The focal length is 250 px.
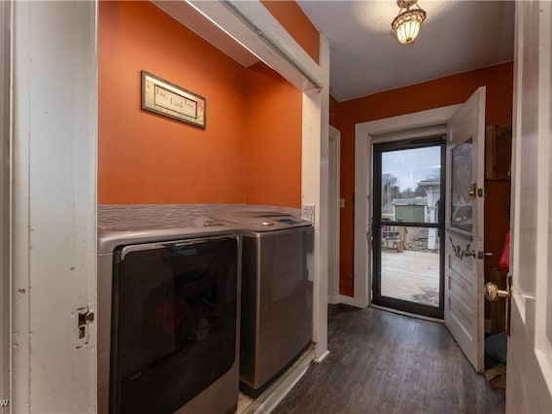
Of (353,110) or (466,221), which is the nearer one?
(466,221)

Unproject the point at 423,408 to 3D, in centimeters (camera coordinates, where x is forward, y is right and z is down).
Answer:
(155, 88, 122)

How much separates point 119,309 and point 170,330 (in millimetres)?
257

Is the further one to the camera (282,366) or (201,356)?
(282,366)

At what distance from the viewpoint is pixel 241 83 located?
241cm

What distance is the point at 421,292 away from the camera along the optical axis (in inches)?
124

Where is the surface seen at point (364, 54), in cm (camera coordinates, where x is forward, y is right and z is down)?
(229, 79, -137)

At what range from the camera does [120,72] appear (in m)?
1.45

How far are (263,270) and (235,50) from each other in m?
1.93

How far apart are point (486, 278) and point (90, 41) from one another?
10.7 ft

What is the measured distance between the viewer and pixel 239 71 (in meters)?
2.39

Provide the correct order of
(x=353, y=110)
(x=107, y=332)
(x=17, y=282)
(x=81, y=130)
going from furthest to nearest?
1. (x=353, y=110)
2. (x=107, y=332)
3. (x=81, y=130)
4. (x=17, y=282)

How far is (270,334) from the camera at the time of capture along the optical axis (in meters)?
1.51

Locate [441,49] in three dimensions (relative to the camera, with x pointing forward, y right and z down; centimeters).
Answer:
(220, 141, -135)

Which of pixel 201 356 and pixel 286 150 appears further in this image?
pixel 286 150

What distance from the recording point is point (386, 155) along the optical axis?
3181 millimetres

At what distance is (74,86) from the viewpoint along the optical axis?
56 centimetres

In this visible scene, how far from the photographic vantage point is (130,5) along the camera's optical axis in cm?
149

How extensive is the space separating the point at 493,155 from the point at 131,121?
3013mm

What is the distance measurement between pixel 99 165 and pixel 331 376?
6.74 ft

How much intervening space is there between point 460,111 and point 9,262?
2.92m

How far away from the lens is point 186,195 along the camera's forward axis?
1.88 metres

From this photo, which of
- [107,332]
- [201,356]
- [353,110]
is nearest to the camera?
[107,332]
